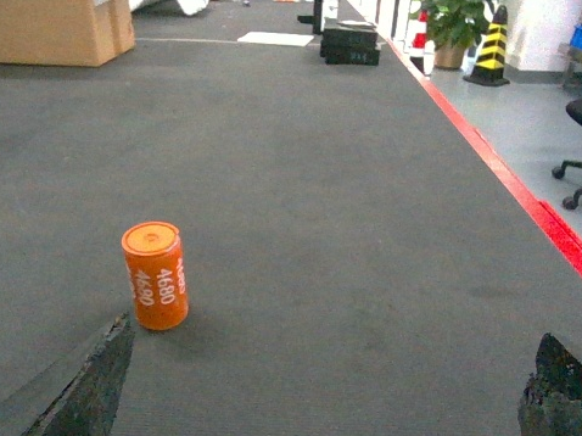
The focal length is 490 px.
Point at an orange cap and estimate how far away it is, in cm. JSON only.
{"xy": [155, 275], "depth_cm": 37.8}
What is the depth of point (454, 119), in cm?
90.4
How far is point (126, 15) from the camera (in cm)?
131.8
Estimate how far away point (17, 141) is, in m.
0.773
